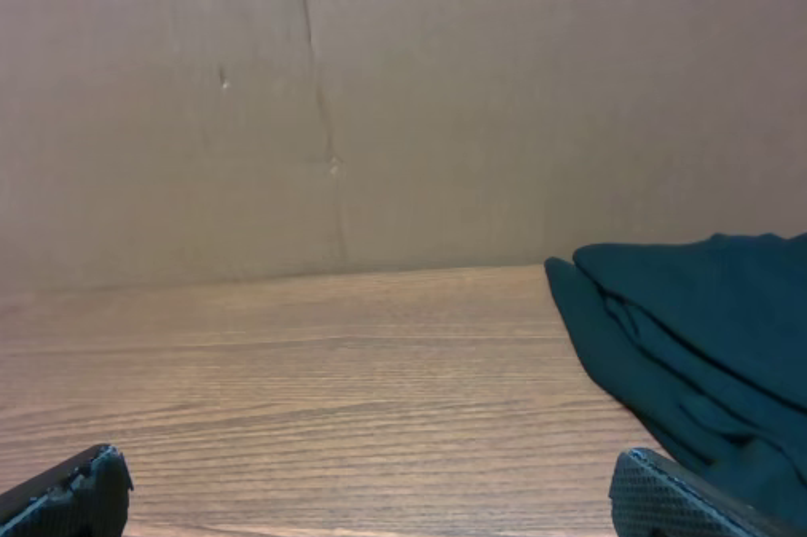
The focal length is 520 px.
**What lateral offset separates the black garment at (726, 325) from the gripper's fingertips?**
Best guess: 28.8cm right.

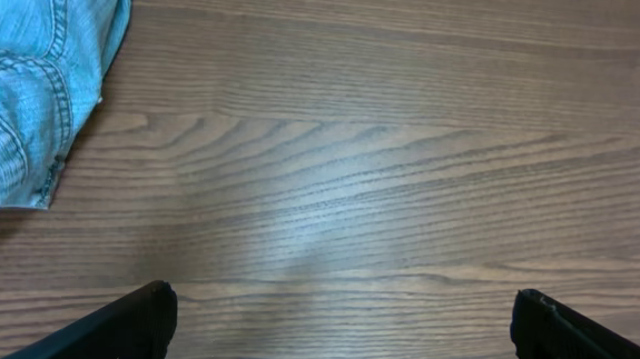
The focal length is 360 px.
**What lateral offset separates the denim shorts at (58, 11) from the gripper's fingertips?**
Best guess: 17.5cm left.

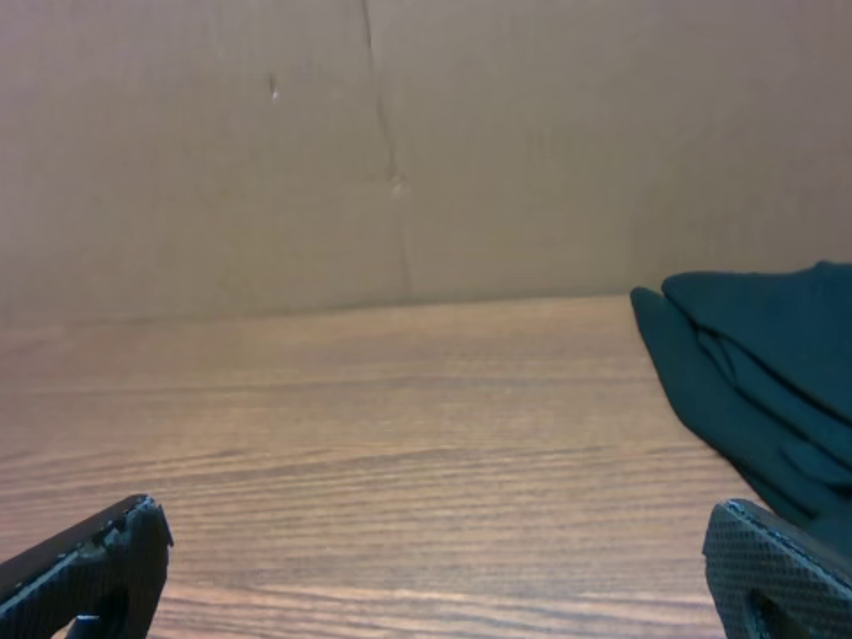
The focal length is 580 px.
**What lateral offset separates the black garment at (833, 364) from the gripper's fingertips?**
Best guess: 28.8cm right.

